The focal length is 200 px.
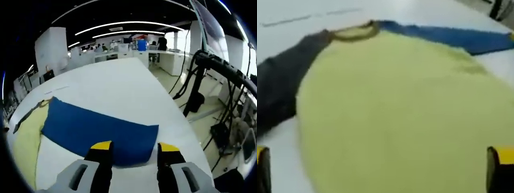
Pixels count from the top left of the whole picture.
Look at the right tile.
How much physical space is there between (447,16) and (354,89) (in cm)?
44.6

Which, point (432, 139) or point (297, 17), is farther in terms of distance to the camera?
point (297, 17)

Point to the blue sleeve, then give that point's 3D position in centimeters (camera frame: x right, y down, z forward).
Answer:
[444, 37], at (14.2, -13.7, 44.6)

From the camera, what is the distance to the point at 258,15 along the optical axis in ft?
1.509

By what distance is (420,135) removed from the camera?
0.243m

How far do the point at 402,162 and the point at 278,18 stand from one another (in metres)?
0.479

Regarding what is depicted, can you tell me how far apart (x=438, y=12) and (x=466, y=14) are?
12.1 cm

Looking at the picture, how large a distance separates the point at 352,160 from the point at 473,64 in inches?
11.53

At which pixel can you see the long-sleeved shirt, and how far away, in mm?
(416, 126), 253 mm

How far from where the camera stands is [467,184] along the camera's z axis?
19.8 centimetres

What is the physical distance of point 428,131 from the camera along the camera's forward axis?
0.250 m

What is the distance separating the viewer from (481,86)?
1.065ft

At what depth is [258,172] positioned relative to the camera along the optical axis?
0.235ft

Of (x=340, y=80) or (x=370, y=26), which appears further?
(x=370, y=26)

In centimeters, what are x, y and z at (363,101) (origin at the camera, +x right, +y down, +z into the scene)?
(-3.0, 0.7, 27.1)

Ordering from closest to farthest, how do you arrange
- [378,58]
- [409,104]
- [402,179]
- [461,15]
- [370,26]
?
[402,179] → [409,104] → [378,58] → [370,26] → [461,15]

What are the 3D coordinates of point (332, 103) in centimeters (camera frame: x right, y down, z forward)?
(-7.0, 1.0, 26.1)

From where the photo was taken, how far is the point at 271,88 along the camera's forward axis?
0.857 ft

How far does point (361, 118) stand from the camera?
250mm
